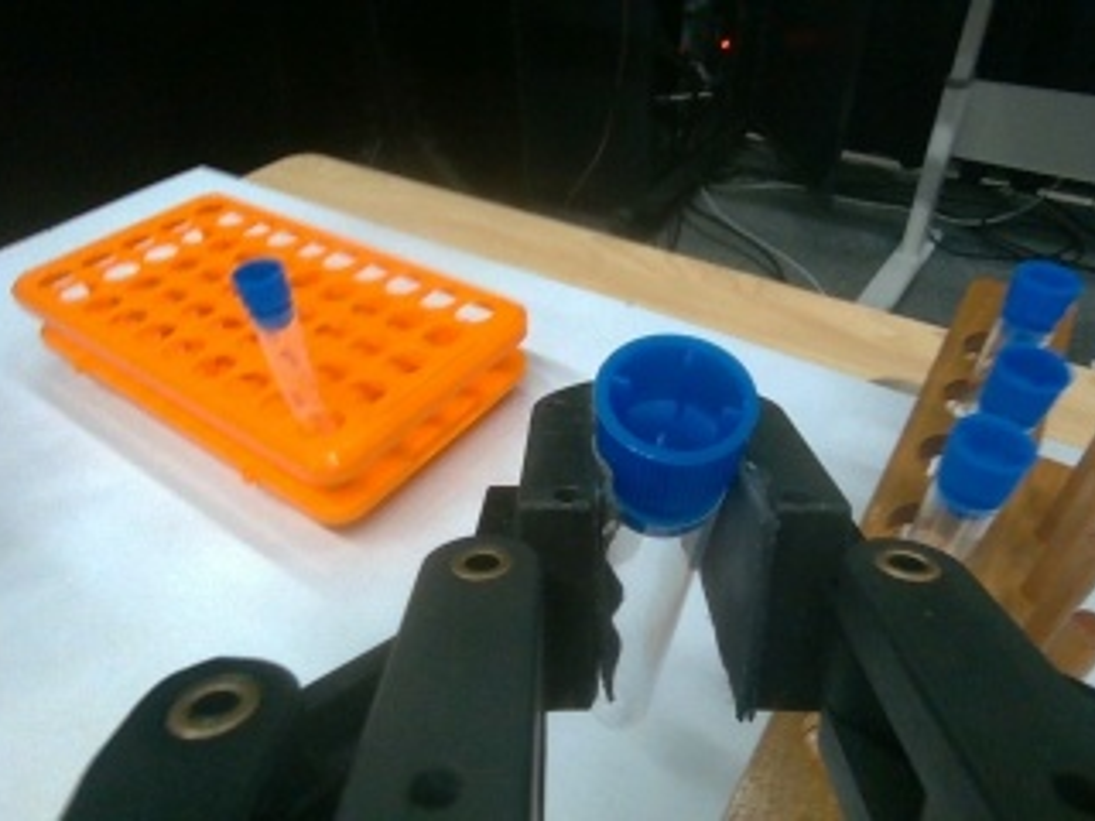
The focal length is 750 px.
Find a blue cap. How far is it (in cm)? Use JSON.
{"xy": [675, 401], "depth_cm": 8.6}
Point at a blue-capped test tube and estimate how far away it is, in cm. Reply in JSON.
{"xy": [261, 285], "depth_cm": 23.1}
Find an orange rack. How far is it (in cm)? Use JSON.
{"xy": [415, 336], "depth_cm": 32.0}
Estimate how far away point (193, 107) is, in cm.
124.7
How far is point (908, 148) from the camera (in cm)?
200.7
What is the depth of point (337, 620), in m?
0.269
